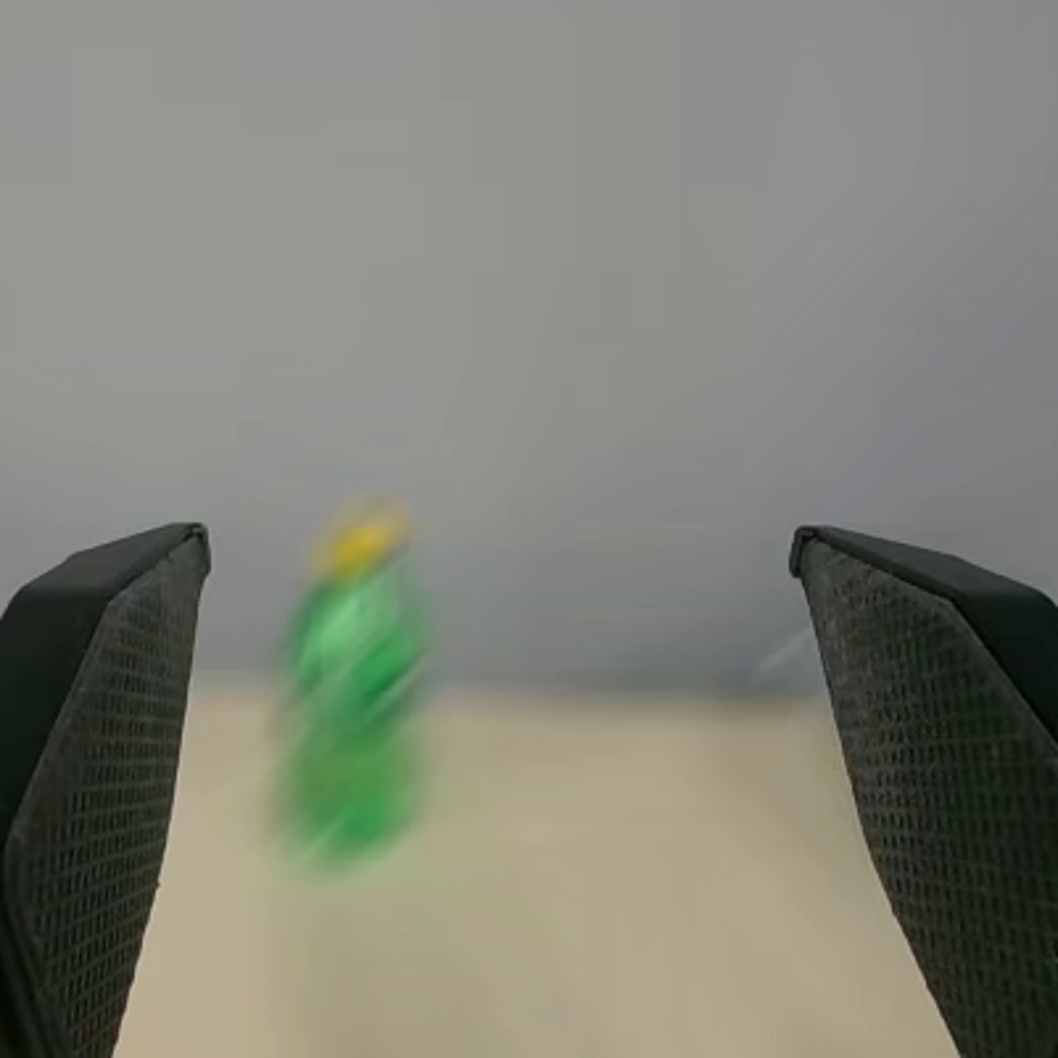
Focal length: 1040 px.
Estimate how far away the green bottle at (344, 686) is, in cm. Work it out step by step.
True span ≈ 6.1 cm
Edge pixels: (289, 684), (416, 689)
Span in the image = √((416 − 289)² + (689 − 684)²) = 127 px
Depth = focal length × true span / span in the image = 1040 × 6.1 / 127 = 50.0 cm
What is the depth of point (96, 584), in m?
0.080
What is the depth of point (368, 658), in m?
0.475
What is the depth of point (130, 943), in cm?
7.8
